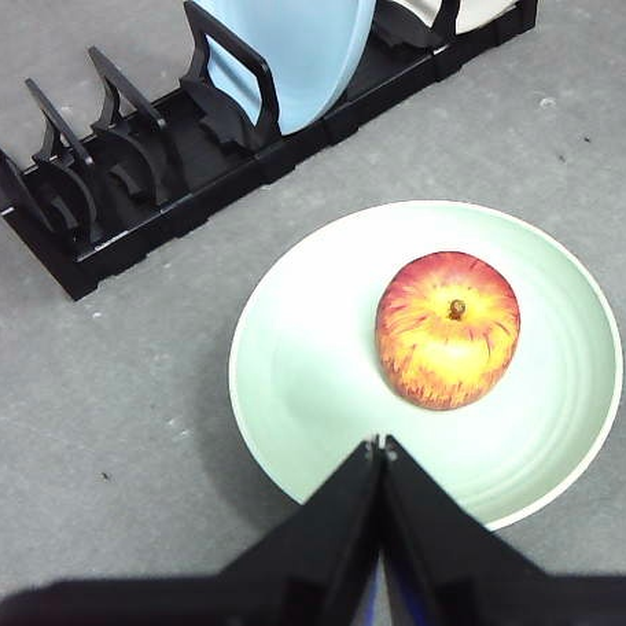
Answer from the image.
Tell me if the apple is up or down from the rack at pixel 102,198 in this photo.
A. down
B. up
A.
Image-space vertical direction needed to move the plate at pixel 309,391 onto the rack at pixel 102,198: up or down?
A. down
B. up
B.
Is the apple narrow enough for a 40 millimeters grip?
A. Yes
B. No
B.
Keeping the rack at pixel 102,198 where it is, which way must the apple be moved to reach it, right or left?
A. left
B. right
A.
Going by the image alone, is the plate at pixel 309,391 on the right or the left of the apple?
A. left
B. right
A.
